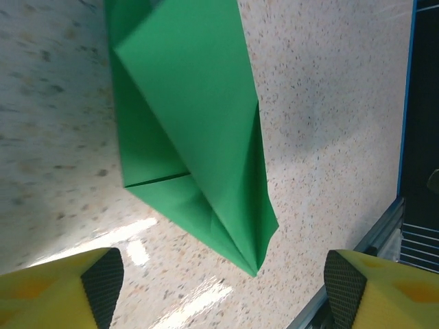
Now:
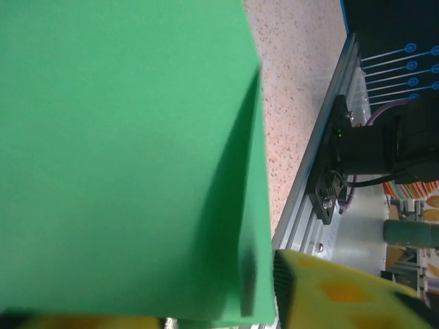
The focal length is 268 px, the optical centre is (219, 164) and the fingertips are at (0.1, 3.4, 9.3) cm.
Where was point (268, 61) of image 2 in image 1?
[324, 196]
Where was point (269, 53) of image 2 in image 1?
[328, 191]
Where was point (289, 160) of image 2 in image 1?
[309, 284]
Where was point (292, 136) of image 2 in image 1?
[319, 264]
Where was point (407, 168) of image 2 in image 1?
out of view
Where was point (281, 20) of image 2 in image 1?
[346, 170]
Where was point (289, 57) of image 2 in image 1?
[341, 199]
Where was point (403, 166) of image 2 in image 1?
out of view
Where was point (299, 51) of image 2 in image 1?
[351, 197]
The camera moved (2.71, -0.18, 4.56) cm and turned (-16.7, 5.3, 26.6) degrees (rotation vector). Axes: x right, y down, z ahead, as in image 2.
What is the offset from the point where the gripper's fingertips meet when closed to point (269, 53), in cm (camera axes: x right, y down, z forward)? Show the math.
In image 1: (328, 191)
Lens distortion: small
Corrected for the turn = (328, 191) rotated by (16.7, -5.3, -26.6) degrees = (287, 68)
Parallax in x = 287 − 269 = 18 px
Pixels from centre = 287 − 219 = 68 px
Depth = (focal length × move right − pixels from centre × move ahead) ÷ parallax = (268 × 2.71 − 68 × 4.56) ÷ 18 = (726.28 − 310.08) ÷ 18 = 416.2 ÷ 18 = 23.1 cm
Right of the camera = (x − centre x) × depth ÷ focal length = (269 − 219) × 23.1 ÷ 268 = 4.3 cm
Down from the camera = (y − centre y) × depth ÷ focal length = (53 − 164) × 23.1 ÷ 268 = -9.6 cm
From the fingertips = (right, down, depth) − fingertips = (4.3, -9.6, 23.1) − (0.1, 3.4, 9.3) = (4.2, -13.0, 13.8) cm
If I closed now, would that point be between the fingertips? no
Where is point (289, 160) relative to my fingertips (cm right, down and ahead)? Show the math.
In image 1: (309, 284)
Lens distortion: small, but the parallax is too slight for a reliable depth
Estimated depth ≈ 25.7 cm
Right of the camera = (x − centre x) × depth ÷ focal length = (289 − 219) × 25.7 ÷ 268 = 6.7 cm
Down from the camera = (y − centre y) × depth ÷ focal length = (160 − 164) × 25.7 ÷ 268 = -0.4 cm
From the fingertips = (right, down, depth) − fingertips = (6.7, -0.4, 25.7) − (0.1, 3.4, 9.3) = (6.6, -3.8, 16.4) cm
If I closed now, would that point be between the fingertips? no
